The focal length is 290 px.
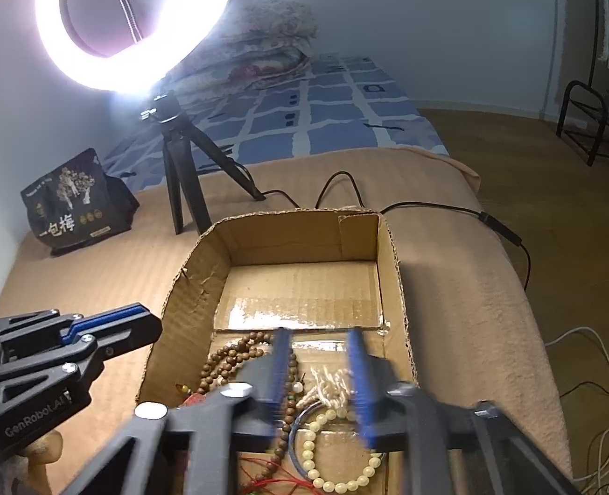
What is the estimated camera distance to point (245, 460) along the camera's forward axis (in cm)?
16.6

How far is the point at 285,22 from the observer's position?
711 millimetres

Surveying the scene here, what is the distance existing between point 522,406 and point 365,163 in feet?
1.225

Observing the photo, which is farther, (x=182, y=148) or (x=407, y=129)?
(x=407, y=129)

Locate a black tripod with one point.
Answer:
[181,184]

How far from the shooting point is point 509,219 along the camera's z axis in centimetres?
72.1

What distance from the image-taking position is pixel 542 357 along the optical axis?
18.0cm

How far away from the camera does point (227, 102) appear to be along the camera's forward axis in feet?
2.798

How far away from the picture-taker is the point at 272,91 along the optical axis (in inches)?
33.17

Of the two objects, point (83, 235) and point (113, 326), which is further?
point (83, 235)

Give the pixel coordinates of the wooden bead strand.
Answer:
[227, 357]

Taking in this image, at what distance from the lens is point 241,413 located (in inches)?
2.83

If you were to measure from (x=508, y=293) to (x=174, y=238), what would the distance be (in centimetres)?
41.4

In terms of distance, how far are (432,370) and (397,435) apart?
162 millimetres

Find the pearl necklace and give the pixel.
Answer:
(309, 454)

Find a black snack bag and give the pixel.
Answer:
[73, 203]

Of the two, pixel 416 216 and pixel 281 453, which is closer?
pixel 281 453

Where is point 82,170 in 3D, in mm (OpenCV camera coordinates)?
(-352, -126, 342)

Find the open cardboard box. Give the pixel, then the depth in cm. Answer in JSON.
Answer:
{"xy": [297, 236], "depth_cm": 27.2}

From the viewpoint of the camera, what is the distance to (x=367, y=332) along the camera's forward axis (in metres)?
0.227

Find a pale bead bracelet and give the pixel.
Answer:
(339,478)

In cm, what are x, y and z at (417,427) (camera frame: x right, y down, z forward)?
(2.9, 4.6, 5.9)

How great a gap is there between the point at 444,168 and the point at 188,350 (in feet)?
1.344
